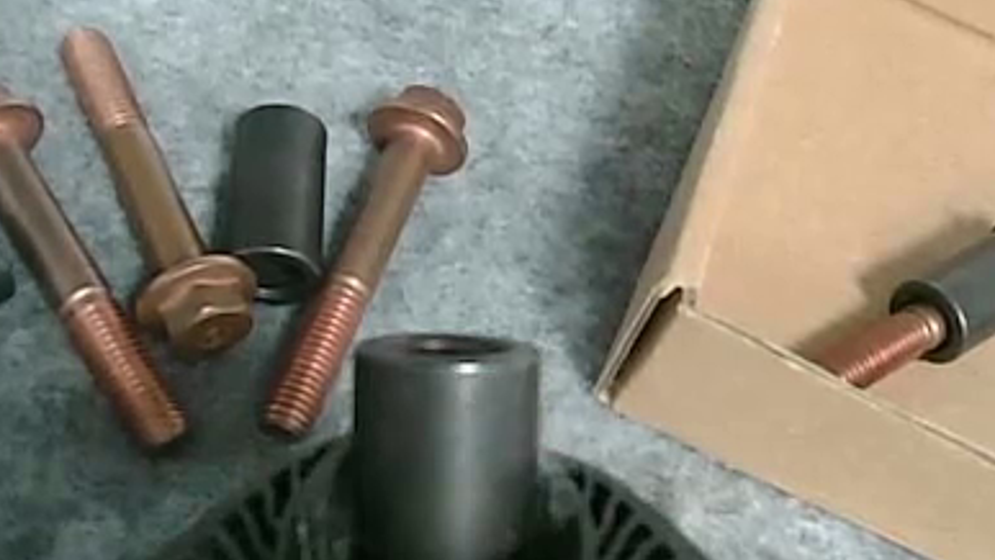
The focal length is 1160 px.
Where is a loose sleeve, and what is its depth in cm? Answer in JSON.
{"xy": [273, 191], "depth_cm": 20.2}
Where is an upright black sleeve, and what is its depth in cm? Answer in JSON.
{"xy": [446, 517], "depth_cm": 11.4}
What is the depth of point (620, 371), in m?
0.20
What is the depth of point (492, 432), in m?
0.12
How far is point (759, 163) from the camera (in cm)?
25.0
